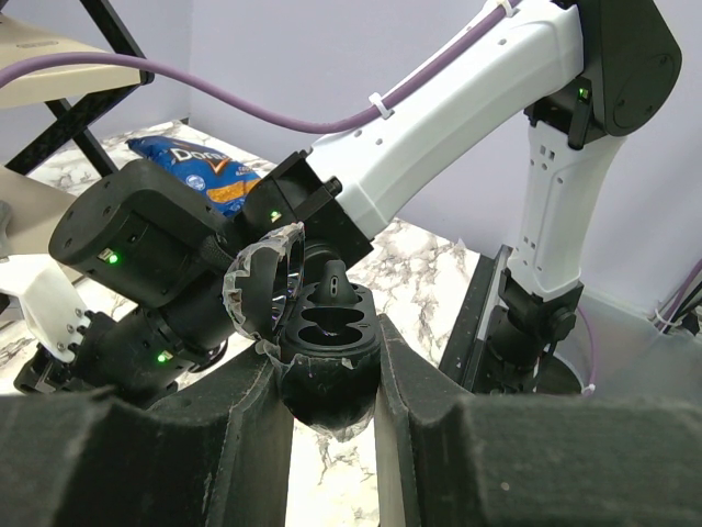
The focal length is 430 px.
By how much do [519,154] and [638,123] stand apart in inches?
17.13

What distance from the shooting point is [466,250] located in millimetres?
789

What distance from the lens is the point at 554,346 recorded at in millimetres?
540

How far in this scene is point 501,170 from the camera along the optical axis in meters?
0.75

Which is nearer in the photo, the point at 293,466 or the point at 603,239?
the point at 293,466

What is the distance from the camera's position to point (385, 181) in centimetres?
26.4

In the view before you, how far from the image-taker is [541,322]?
19.02 inches

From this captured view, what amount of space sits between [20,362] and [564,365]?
0.64m

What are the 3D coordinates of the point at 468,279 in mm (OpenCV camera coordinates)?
(191, 18, 715)

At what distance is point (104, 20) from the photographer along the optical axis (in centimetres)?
45.6

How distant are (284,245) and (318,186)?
164 mm

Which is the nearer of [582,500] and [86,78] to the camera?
[582,500]

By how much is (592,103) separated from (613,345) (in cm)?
49.8

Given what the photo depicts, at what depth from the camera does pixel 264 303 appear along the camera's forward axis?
0.303 feet

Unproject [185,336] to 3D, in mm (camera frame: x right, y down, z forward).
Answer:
(-104, 42, 265)

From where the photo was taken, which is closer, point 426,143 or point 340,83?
point 426,143

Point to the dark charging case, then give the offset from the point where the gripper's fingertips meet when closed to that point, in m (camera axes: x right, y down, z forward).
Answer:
(329,329), offset (0.000, -0.003, -0.039)

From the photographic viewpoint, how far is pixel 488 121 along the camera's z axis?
0.27 meters
